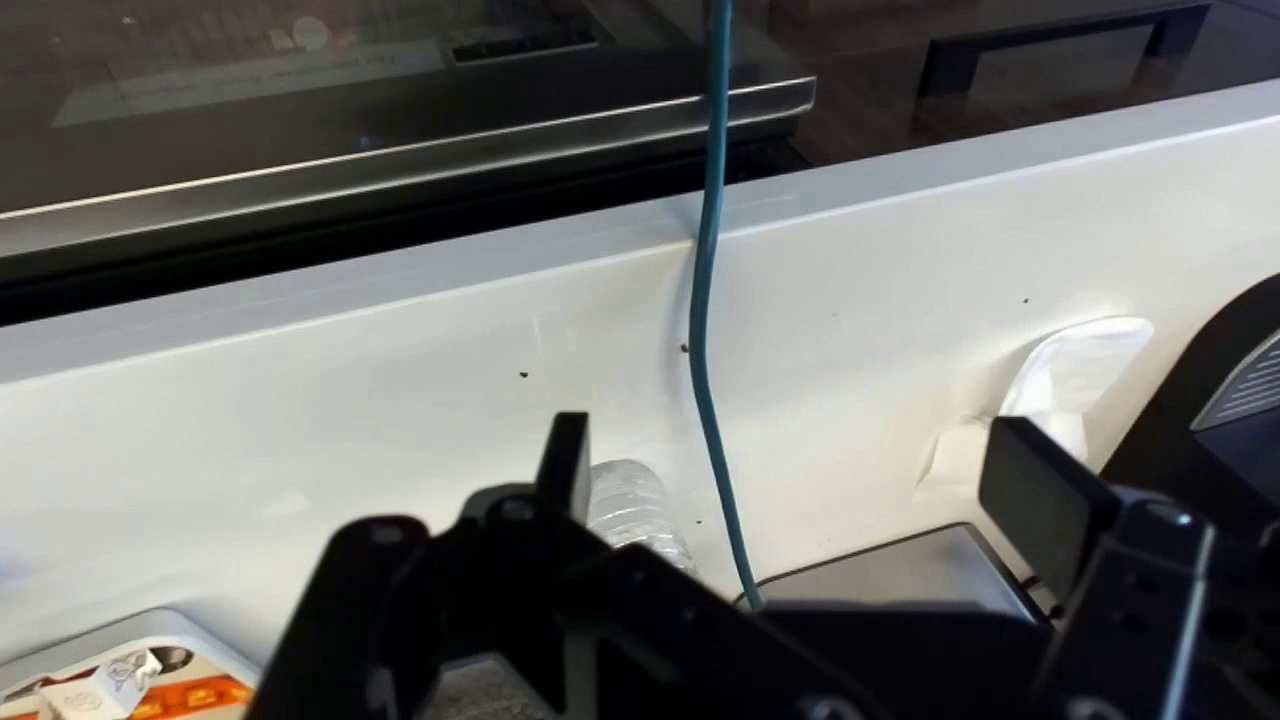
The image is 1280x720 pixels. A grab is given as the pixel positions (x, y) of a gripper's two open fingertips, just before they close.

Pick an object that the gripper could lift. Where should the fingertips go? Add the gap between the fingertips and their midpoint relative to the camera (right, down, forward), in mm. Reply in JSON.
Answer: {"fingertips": [[684, 450], [732, 433]], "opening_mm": 30, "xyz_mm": [37, 46, 423]}

